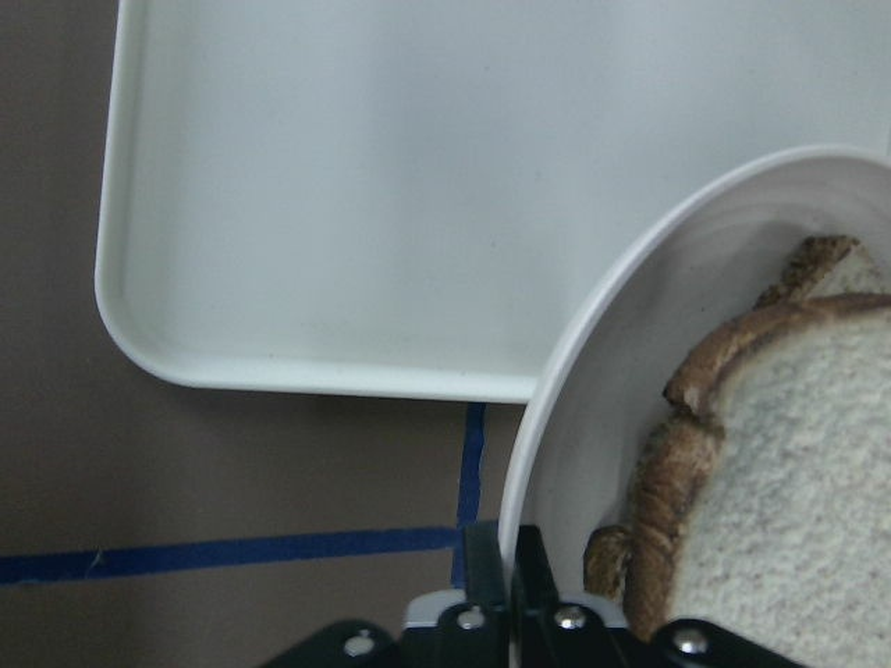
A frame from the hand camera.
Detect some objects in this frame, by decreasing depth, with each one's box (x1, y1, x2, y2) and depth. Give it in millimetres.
- white tray: [96, 0, 891, 402]; 242 mm
- bread slice: [756, 235, 891, 308]; 180 mm
- bread slice: [583, 525, 631, 604]; 173 mm
- bread slice: [625, 295, 891, 668]; 164 mm

